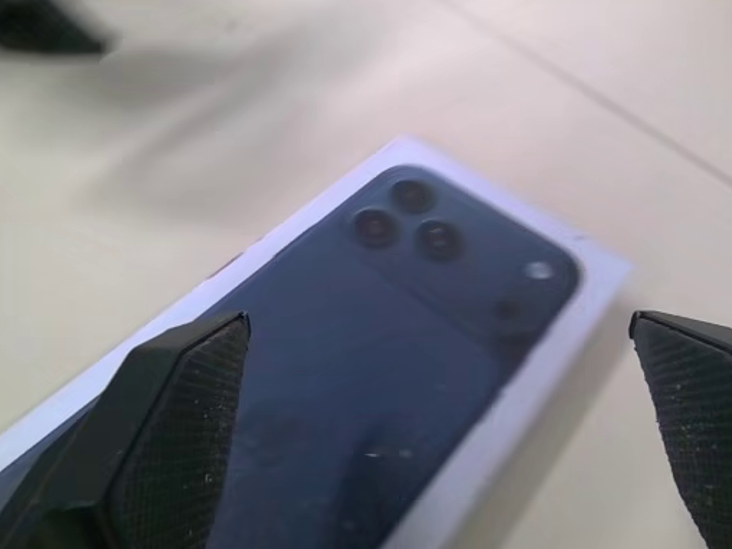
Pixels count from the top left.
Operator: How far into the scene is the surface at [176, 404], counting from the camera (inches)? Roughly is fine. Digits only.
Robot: 3
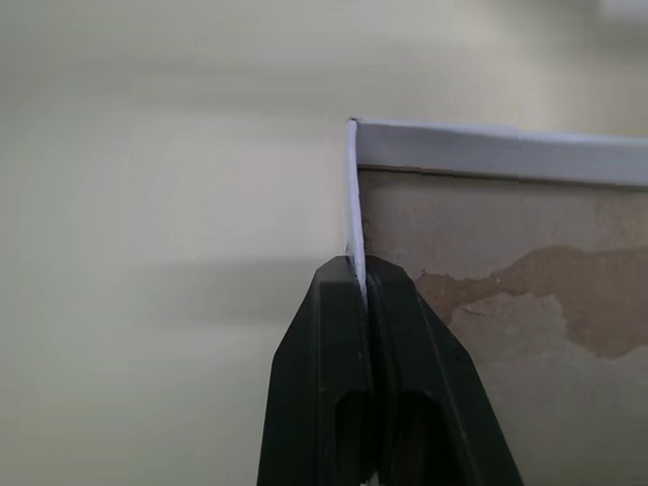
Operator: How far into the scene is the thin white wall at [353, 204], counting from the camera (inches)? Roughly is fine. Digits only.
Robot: 4
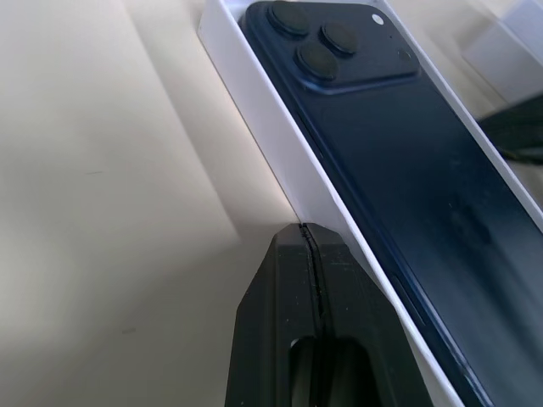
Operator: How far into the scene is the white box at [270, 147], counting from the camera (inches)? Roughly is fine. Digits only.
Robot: 4
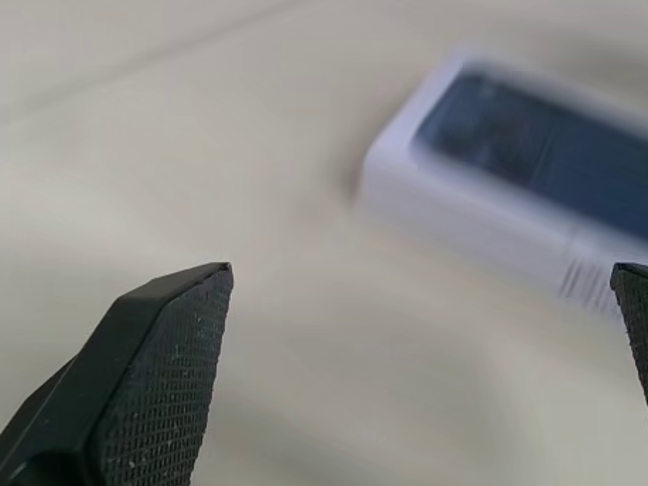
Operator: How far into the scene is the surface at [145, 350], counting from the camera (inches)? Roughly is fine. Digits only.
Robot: 3
